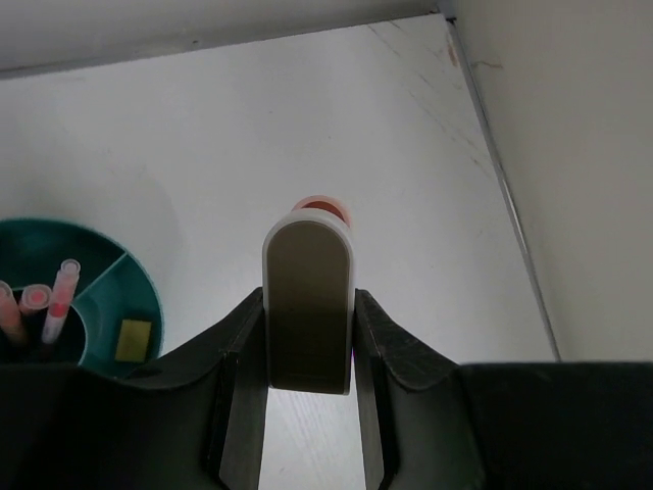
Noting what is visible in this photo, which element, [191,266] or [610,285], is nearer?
[191,266]

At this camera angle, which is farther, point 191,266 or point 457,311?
point 457,311

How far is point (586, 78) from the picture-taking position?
1.458 ft

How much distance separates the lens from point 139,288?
0.959 feet

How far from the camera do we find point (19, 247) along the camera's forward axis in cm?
29.2

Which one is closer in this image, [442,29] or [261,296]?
[261,296]

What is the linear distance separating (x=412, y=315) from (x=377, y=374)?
411 mm

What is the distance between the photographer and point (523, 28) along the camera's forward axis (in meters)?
0.48

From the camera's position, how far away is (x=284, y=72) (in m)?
0.42

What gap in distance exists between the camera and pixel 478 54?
1.793 ft

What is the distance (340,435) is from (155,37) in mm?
447

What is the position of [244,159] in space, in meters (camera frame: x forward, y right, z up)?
(0.400, -0.085, 0.091)

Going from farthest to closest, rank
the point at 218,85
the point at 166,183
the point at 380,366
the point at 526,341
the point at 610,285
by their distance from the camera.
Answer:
1. the point at 526,341
2. the point at 610,285
3. the point at 218,85
4. the point at 166,183
5. the point at 380,366

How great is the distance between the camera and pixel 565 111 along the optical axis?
1.558 feet

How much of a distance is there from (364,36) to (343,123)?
116 millimetres

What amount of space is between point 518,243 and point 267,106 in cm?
39.5

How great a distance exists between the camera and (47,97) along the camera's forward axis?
331mm

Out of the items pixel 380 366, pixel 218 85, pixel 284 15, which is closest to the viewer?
pixel 380 366

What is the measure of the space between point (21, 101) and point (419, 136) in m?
0.41

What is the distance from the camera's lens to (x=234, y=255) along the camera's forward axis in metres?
0.39

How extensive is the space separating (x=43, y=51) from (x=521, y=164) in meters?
0.56

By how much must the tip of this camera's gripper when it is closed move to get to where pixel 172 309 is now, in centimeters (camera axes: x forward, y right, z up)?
(21.3, -13.7, -3.7)

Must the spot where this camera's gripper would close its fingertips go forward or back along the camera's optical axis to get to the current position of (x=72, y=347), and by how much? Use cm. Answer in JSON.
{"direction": "forward", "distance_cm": 10.4}

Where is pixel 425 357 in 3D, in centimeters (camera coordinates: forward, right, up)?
(8.0, 1.9, -2.1)

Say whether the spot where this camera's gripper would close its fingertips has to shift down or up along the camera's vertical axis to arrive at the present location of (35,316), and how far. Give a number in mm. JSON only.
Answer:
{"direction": "down", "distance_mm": 23}

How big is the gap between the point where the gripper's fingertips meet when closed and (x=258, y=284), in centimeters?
25.9

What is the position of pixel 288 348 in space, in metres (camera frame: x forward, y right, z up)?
(0.125, -0.013, -0.031)
